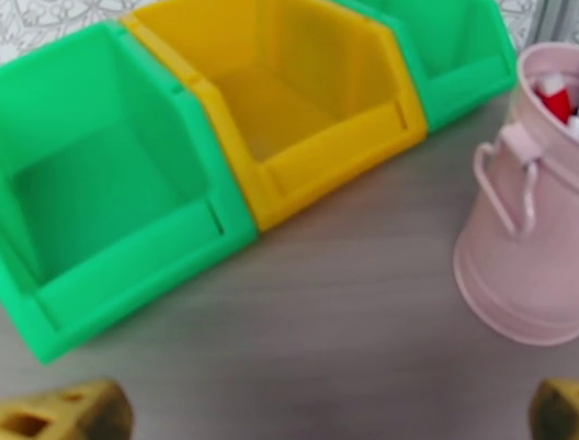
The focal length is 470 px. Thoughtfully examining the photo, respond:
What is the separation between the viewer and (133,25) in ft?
0.833

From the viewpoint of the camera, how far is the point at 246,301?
221 mm

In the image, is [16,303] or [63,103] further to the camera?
[63,103]

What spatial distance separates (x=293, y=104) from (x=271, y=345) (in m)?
0.184

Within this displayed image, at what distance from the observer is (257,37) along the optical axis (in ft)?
1.124

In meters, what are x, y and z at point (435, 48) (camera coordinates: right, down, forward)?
(0.120, -0.141, 0.348)

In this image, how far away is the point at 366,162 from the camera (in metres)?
0.239

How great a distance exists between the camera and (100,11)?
391mm

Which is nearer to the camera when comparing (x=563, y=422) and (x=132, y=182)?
(x=563, y=422)

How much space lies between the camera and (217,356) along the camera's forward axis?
0.202 m

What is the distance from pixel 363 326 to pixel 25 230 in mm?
204

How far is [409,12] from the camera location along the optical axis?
35.2cm

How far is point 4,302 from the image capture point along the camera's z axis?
0.515ft

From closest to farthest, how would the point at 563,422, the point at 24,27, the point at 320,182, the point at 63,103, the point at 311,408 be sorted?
the point at 563,422 → the point at 311,408 → the point at 320,182 → the point at 63,103 → the point at 24,27

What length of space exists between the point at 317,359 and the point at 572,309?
120 millimetres

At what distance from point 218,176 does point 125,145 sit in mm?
125

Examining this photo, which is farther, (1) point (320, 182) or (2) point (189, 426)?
(1) point (320, 182)

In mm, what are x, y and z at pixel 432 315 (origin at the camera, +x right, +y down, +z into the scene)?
(69, 47, 213)

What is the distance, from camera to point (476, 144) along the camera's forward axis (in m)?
0.299

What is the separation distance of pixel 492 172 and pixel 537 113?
1.60 inches

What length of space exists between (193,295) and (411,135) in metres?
0.148

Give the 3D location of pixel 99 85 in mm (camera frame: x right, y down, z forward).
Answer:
(-132, -89, 283)

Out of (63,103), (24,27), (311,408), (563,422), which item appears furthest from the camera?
(24,27)
